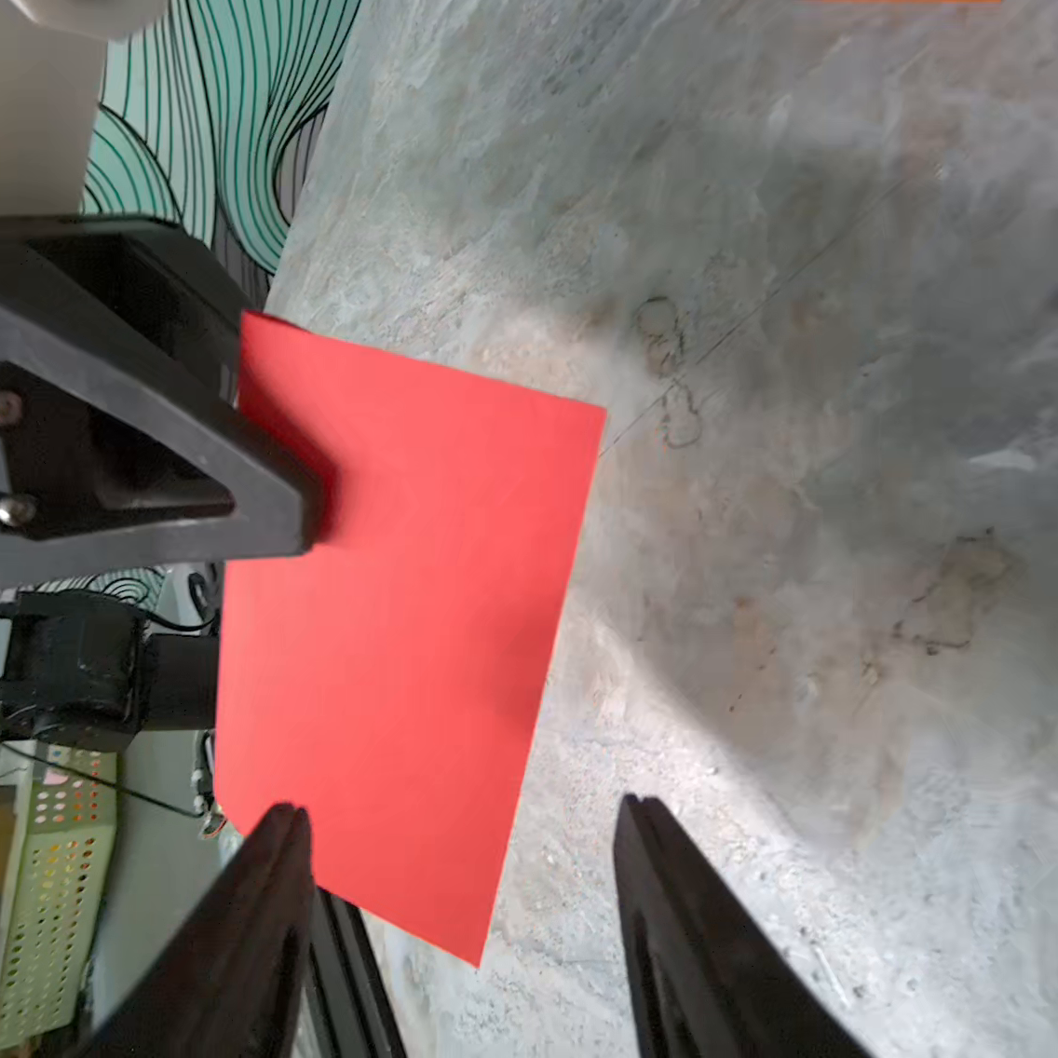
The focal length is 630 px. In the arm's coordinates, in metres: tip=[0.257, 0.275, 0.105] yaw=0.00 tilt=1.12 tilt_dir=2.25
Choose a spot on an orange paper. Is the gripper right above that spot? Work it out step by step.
Orange paper: at (388, 636)
Spot straight below the gripper: (792, 798)
Gap right in the image: about -0.030 m
Gap up in the image: about 0.033 m
Image right, in the arm's axes = (cos(yaw), sin(yaw)) = (cos(0.00), sin(0.00)) = (1.000, 0.000)
Image up, in the arm's axes = (-sin(yaw), cos(yaw)) = (0.000, 1.000)
Move = gap right * image right + gap up * image up = -0.030 * (1.000, 0.000) + 0.033 * (0.000, 1.000) = (-0.030, 0.033) m
Target = tip + move = (0.257, 0.275) + (-0.030, 0.033) = (0.227, 0.308) m
Length of the move = sqrt((-0.030)^2 + 0.033^2) = 0.045 m
Lined up (within 0.02 m)? 0.045 >= 0.02, so no
